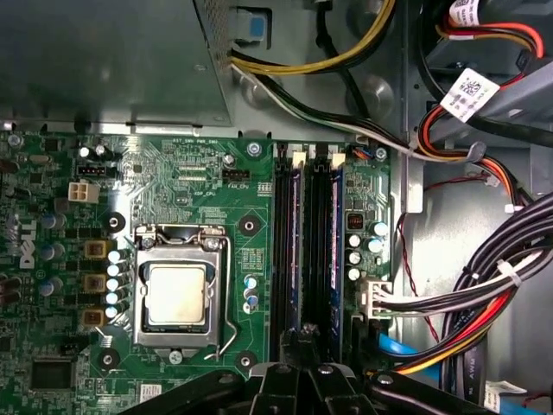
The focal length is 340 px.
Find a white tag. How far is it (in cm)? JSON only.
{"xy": [473, 90], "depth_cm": 12.3}
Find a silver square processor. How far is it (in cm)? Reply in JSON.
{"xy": [175, 298], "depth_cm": 18.3}
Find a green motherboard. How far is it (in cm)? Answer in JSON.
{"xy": [92, 205], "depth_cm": 18.9}
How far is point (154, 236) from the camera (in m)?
0.186
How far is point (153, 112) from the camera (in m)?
0.183
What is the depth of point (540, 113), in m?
0.124
